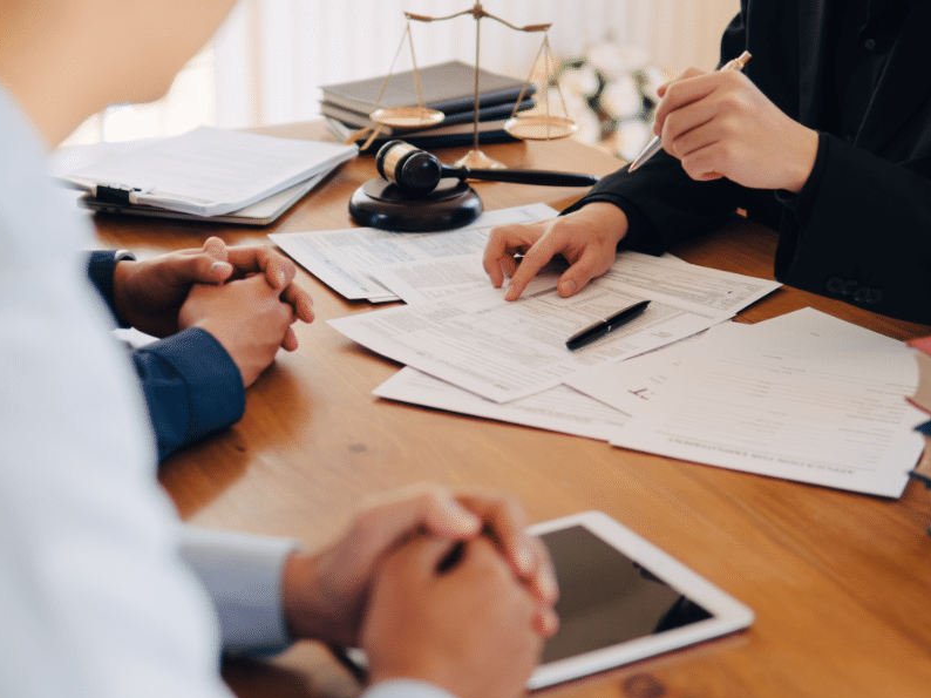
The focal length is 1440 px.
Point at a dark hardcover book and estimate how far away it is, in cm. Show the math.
Position in the image: (433, 89)
Endpoints: (323, 92), (531, 86)
Apparent size = √((531 - 323)² + (92 - 86)²) = 208 px
Actual size ≈ 20.0 cm
Depth = focal length × actual size / apparent size = 1440 × 20.0 / 208 = 138.5 cm
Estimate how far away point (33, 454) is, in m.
0.473
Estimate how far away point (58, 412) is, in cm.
48.2
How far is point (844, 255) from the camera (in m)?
0.907
